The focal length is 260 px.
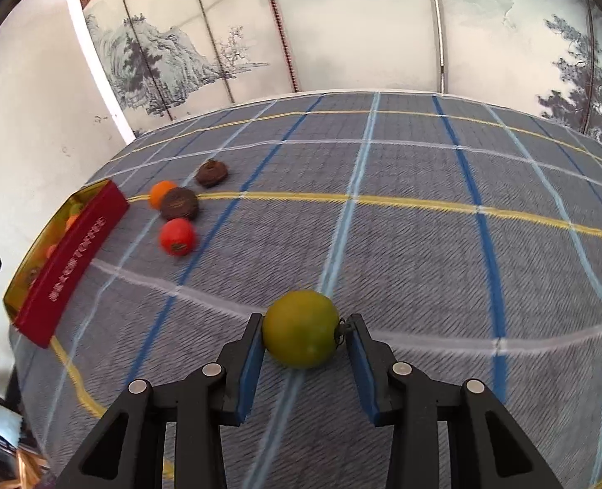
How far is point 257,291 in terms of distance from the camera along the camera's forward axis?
0.16 m

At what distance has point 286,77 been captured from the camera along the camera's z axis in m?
0.79

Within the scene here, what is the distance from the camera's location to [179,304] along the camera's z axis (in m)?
0.16

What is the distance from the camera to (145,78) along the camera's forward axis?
1.09 m

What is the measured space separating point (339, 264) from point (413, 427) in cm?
11.7

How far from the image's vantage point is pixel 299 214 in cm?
20.0

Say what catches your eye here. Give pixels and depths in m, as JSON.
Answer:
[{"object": "worktop", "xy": [430, 244], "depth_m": 0.154}, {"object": "green-yellow fruit", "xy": [298, 328], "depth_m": 0.098}]

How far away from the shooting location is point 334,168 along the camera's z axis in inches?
9.28

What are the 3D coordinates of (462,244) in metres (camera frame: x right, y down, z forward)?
(0.109, -0.001, 0.147)

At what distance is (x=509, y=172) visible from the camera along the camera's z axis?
0.620 feet

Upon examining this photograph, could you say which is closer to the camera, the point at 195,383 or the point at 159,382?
the point at 195,383

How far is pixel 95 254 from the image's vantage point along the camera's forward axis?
0.793ft

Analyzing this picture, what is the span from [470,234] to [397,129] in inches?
7.29

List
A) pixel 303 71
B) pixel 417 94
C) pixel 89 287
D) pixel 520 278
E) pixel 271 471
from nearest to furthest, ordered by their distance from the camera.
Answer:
1. pixel 271 471
2. pixel 520 278
3. pixel 89 287
4. pixel 417 94
5. pixel 303 71

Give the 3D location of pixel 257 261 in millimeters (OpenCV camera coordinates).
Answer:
(-30, 11, 175)

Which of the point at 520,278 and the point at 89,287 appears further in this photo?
the point at 89,287

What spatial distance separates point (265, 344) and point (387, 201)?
14.2cm

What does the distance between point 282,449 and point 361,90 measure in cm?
54.0
